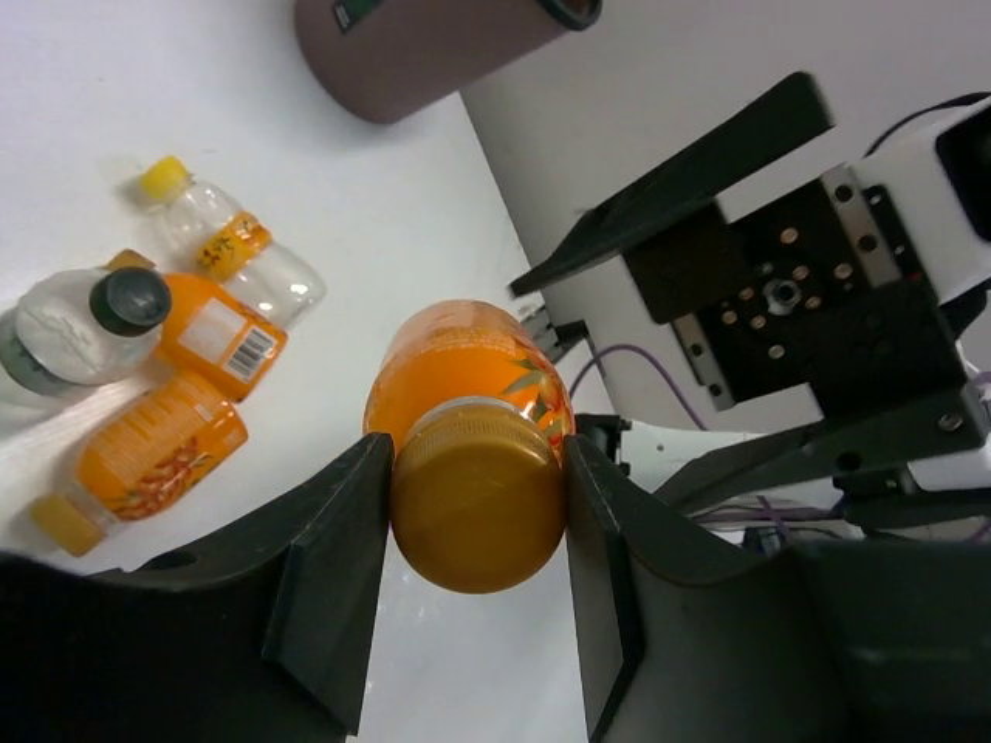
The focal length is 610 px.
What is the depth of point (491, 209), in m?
0.78
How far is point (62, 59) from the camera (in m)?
0.41
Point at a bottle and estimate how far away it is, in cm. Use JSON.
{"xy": [473, 406], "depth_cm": 13.6}
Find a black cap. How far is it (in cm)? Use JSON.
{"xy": [132, 297], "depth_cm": 26.4}
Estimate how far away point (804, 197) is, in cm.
22.1
